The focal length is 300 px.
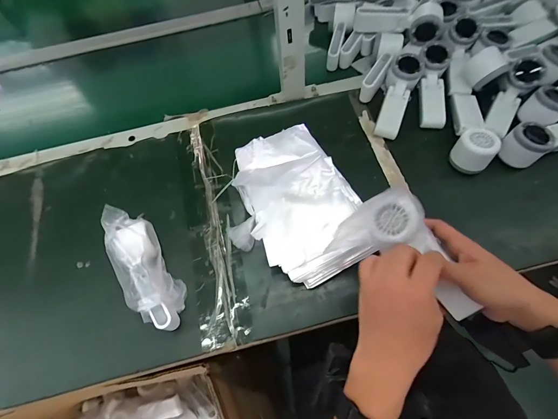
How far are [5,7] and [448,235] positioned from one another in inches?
55.61

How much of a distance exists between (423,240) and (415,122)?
28.8 cm

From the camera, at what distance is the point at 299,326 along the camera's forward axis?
425 millimetres

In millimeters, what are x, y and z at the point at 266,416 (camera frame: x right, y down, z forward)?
(-26, 438, 644)

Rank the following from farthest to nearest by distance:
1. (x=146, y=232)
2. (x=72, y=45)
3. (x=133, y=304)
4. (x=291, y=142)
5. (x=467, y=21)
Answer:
(x=72, y=45) > (x=467, y=21) > (x=291, y=142) > (x=146, y=232) > (x=133, y=304)

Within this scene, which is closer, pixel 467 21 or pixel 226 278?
pixel 226 278

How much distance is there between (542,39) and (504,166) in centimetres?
28.2

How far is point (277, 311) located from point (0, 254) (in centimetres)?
47.8

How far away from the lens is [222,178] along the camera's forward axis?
0.532 metres

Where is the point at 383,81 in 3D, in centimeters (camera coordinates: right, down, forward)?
(20.4, -24.9, 59.4)

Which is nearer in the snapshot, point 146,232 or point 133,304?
point 133,304

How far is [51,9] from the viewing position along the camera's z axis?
4.743ft

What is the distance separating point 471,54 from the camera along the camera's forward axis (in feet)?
1.854

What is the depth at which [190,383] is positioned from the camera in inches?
27.59

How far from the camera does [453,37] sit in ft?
1.889

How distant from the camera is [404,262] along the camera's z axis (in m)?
0.301

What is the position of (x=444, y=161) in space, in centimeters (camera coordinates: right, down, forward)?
(28.2, -8.2, 52.0)

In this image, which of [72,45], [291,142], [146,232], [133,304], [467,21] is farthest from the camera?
[72,45]

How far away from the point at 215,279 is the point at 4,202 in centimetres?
42.7

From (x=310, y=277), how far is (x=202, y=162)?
0.282 m

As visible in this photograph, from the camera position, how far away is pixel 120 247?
404mm

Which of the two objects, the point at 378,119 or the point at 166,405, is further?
the point at 166,405

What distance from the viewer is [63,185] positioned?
55.3 centimetres
